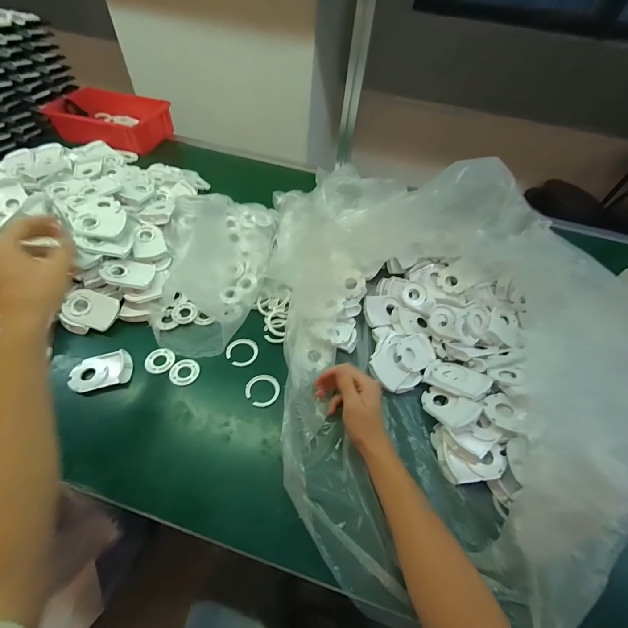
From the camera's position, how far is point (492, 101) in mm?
1714

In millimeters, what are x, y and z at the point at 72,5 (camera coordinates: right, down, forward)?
(-1261, -1610, 1592)

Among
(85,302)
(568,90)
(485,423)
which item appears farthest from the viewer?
(568,90)

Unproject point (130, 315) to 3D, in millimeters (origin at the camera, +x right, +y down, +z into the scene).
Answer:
(-325, 2, 542)

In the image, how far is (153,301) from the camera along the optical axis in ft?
1.790

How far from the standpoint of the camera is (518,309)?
1.919ft

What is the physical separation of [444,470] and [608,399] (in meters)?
0.234

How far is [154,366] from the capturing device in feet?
1.617

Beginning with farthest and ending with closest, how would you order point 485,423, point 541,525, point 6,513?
point 485,423
point 541,525
point 6,513

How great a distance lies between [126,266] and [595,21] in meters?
2.119

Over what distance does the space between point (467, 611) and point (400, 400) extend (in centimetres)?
25.0

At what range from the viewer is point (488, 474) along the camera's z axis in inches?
15.93

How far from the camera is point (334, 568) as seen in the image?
34.5 cm

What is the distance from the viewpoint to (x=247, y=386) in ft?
1.577

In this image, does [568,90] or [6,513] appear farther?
[568,90]

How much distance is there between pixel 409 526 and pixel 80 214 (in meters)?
0.692

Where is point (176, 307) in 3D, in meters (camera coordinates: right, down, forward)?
(-0.252, -0.011, 0.559)

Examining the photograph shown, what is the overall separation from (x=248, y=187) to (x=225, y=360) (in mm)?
810

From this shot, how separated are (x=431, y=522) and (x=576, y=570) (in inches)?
5.95

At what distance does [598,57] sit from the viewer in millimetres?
1352

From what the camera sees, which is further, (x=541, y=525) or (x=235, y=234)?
(x=235, y=234)

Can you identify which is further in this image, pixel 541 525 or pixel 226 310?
pixel 226 310

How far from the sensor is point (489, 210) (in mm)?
538
